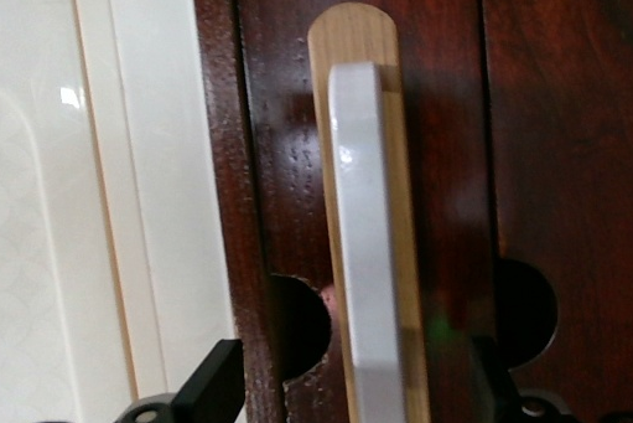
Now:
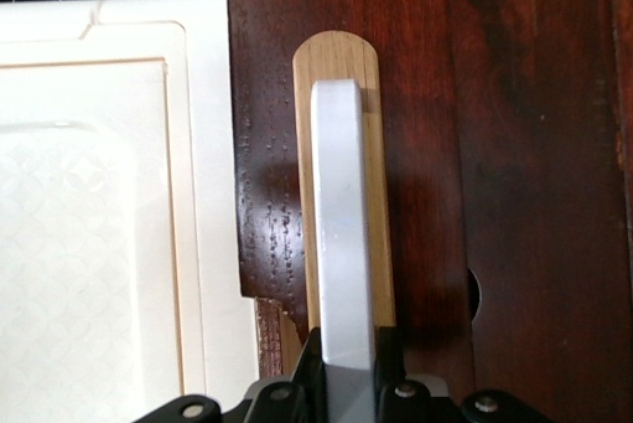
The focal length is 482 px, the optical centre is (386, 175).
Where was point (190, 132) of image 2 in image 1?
[120, 80]
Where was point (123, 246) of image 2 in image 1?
[38, 250]
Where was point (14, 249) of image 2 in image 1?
out of view
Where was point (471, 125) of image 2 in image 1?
[550, 60]
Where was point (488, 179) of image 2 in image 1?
[574, 142]
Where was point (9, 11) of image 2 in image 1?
out of view
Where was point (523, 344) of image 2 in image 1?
[618, 377]
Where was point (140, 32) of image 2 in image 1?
out of view
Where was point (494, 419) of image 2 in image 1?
on the gripper
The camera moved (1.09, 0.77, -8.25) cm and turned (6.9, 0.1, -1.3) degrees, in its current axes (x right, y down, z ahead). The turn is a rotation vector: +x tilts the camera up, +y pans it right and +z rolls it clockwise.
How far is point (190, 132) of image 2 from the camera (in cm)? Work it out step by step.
In image 1: (120, 80)
Lens distortion: small
Corrected for the turn = (120, 80) rotated by (-6.9, -0.1, 1.3) degrees = (125, 133)
Disparity in x = 125 - 190 = -65 px
Pixels from centre = 125 - 386 = -261 px
Depth = (focal length * move right - pixels from centre * move ahead) / disparity = (482 * 1.09 - (-261) * (-8.25)) / (-65) = (525.38 - 2153.25) / (-65) = -1627.87 / (-65) = 25.0 cm
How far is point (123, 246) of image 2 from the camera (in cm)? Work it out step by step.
In image 1: (38, 250)
Lens distortion: small
Corrected for the turn = (38, 250) rotated by (-6.9, -0.1, 1.3) degrees = (25, 303)
Disparity in x = 25 - 123 = -98 px
Pixels from centre = 25 - 386 = -361 px
Depth = (focal length * move right - pixels from centre * move ahead) / disparity = (482 * 1.09 - (-361) * (-8.25)) / (-98) = (525.38 - 2978.25) / (-98) = -2452.87 / (-98) = 25.0 cm
